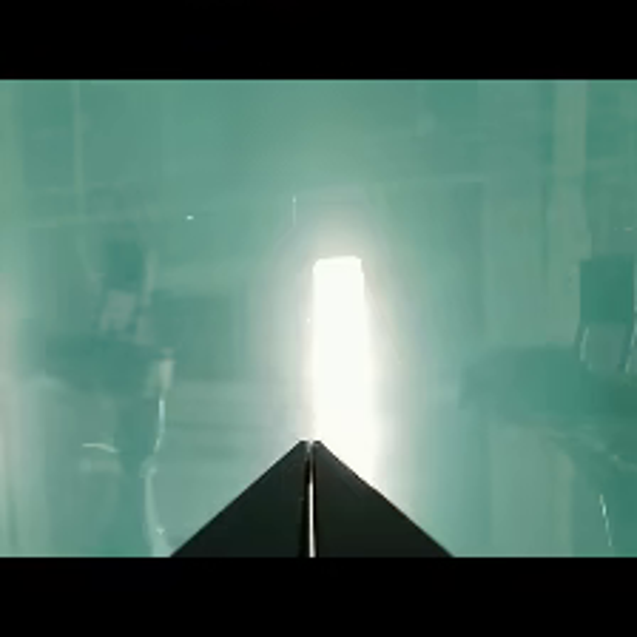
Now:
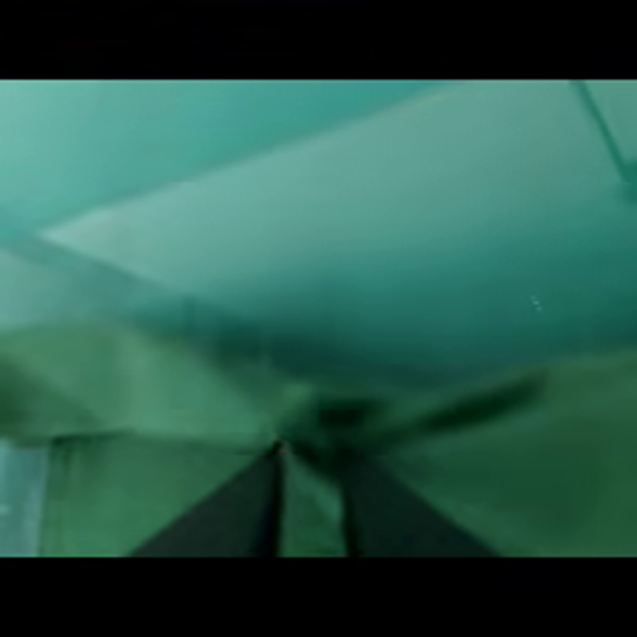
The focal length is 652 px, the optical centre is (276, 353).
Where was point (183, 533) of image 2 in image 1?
on the gripper
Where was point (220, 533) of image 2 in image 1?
on the gripper
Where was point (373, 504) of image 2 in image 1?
on the gripper
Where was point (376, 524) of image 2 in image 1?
on the gripper
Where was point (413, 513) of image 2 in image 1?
on the gripper
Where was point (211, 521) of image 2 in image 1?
on the gripper
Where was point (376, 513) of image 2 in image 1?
on the gripper
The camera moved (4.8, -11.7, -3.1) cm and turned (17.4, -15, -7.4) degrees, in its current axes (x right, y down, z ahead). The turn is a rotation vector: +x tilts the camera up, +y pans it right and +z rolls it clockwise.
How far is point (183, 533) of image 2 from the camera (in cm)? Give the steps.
Match in image 1: it moves with the camera, so can't triangulate
Estimated depth ≈ 13.5 cm
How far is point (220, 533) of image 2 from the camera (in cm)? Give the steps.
Match in image 1: it moves with the camera, so can't triangulate
Estimated depth ≈ 13.5 cm
